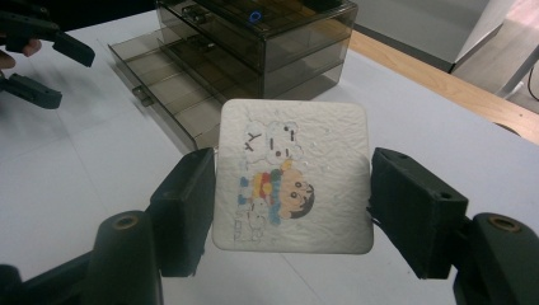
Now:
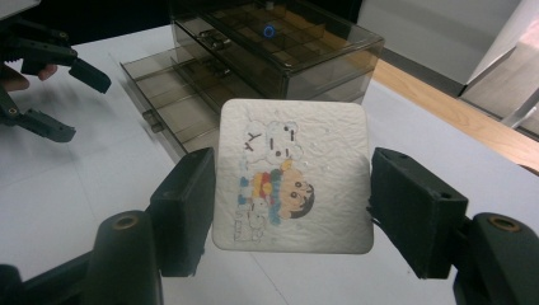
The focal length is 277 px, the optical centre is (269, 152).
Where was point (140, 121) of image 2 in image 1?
[130, 97]
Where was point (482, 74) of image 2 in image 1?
[469, 52]
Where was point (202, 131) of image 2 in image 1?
[191, 103]
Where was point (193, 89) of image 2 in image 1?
[181, 67]
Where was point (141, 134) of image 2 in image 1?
[132, 109]
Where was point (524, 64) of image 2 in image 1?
[511, 40]
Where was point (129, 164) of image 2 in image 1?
[122, 136]
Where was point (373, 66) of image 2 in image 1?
[348, 34]
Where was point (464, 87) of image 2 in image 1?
[453, 65]
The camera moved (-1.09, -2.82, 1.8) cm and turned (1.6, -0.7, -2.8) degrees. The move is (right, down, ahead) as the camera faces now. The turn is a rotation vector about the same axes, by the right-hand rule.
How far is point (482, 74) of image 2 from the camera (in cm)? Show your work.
In image 1: (469, 52)
Lens distortion: small
Corrected for the turn = (469, 52) rotated by (-1.6, 0.7, 2.8) degrees = (477, 70)
Disparity in x = 477 − 482 = -5 px, too small to triangulate
Depth by eye ≈ 150.9 cm
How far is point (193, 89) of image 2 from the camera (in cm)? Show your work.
In image 1: (181, 67)
Lens distortion: small
Corrected for the turn = (181, 67) rotated by (-1.6, 0.7, 2.8) degrees = (189, 72)
Disparity in y = 72 − 89 = -17 px
Pixels from centre = 72 − 152 = -80 px
Depth = (focal length × move down − pixels from centre × move ahead) / disparity = (277 × (-2.82) − (-80) × 1.8) / (-17) = (-781.14 − (-144)) / (-17) = -637.14 / (-17) = 37.5 cm
